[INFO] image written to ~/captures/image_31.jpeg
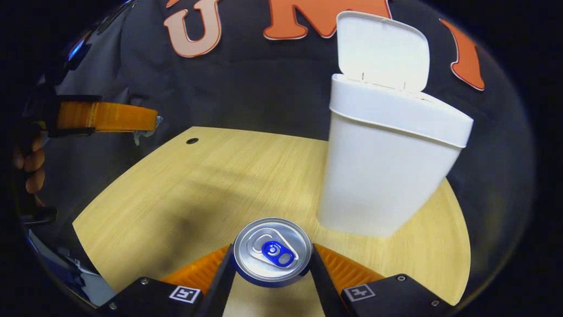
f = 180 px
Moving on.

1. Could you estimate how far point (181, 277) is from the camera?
69mm
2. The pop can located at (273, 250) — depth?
114mm
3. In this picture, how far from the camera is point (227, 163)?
491mm
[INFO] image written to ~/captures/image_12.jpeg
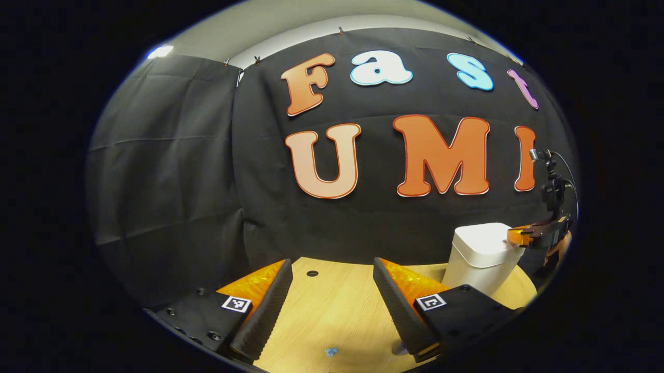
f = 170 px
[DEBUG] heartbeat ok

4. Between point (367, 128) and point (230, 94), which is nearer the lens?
Point (367, 128)
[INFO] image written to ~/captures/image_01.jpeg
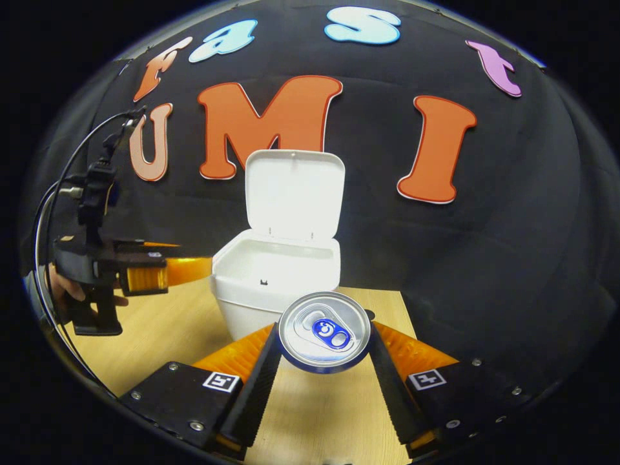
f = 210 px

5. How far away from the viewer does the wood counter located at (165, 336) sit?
364mm
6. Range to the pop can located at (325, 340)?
114mm
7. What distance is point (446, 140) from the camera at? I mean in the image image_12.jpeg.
411mm
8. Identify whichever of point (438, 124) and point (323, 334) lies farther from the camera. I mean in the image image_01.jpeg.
Point (438, 124)
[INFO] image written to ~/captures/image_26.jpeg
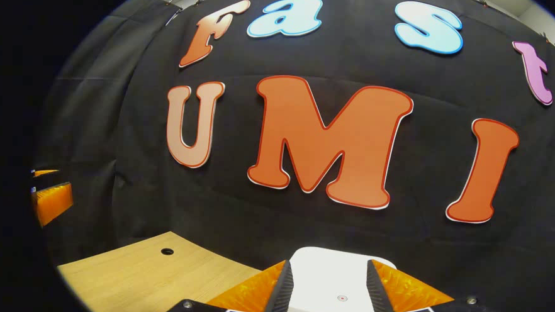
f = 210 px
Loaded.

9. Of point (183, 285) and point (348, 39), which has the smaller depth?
Point (348, 39)
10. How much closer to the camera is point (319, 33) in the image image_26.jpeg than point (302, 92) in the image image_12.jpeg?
145mm
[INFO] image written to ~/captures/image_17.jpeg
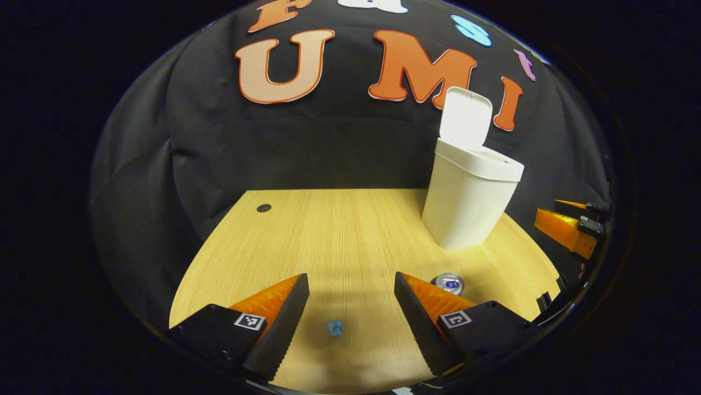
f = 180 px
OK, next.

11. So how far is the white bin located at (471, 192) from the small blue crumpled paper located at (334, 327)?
382mm
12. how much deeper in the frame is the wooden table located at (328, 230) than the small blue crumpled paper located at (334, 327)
211mm
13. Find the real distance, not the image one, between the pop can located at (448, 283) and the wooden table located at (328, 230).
313mm
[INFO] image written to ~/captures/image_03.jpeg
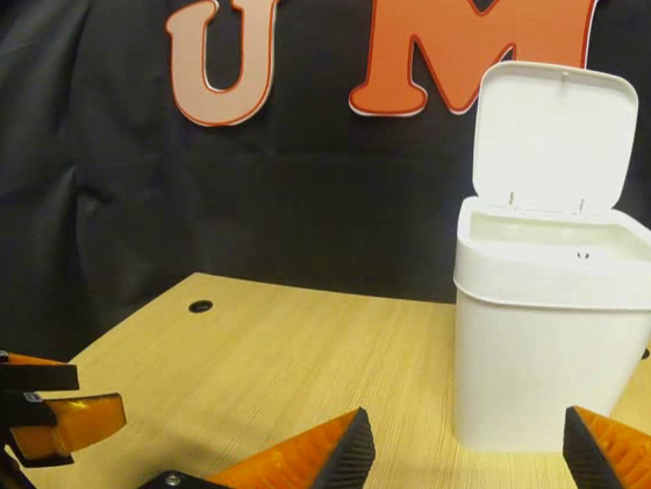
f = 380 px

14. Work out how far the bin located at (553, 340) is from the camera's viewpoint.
250mm
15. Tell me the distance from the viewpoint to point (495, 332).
272mm
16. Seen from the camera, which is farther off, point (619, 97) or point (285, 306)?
Point (285, 306)
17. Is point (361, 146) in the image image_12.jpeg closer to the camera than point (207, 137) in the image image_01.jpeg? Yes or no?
No
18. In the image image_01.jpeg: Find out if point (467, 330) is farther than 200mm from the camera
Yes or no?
Yes
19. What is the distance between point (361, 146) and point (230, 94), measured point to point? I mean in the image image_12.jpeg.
740mm
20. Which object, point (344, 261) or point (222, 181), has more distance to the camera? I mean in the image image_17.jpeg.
Point (222, 181)
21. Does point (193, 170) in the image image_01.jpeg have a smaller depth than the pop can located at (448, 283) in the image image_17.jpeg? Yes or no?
No
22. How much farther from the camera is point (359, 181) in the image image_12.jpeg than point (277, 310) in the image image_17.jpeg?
464mm
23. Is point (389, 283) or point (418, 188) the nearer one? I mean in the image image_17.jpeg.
Point (389, 283)
